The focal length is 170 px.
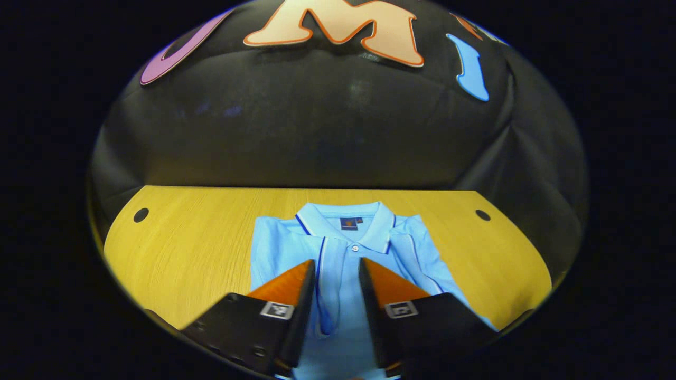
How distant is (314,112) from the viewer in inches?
9.53

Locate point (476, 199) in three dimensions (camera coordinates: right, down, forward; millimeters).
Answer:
(414, 23, 379)

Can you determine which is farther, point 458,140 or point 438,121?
point 458,140

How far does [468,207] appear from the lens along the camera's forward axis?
0.338 m

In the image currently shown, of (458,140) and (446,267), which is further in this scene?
(458,140)

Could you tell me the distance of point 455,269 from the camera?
0.584 ft

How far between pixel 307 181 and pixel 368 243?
180mm

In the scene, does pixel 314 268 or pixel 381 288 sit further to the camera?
pixel 314 268

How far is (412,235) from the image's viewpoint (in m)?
0.220

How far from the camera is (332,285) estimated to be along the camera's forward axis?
0.154m

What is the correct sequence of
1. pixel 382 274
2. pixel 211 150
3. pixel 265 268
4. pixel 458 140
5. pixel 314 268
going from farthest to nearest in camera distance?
pixel 458 140
pixel 211 150
pixel 265 268
pixel 314 268
pixel 382 274

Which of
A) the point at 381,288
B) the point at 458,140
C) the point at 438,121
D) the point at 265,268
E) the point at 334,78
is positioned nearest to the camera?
the point at 381,288

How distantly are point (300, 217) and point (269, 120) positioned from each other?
0.184 meters

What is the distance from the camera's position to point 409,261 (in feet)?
0.586

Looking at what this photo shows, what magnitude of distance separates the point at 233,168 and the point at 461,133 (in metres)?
0.521

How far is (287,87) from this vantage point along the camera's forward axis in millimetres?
205

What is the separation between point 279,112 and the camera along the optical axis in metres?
0.229

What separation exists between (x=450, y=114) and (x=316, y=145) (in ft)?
1.012

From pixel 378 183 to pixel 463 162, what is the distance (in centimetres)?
27.9

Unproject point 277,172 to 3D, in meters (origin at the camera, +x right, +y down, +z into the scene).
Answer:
(-0.113, -0.044, 0.297)

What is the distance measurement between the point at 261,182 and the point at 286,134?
4.63 inches

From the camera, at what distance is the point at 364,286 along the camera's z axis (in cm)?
10.6

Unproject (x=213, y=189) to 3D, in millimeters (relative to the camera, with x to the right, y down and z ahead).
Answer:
(-262, -8, 287)
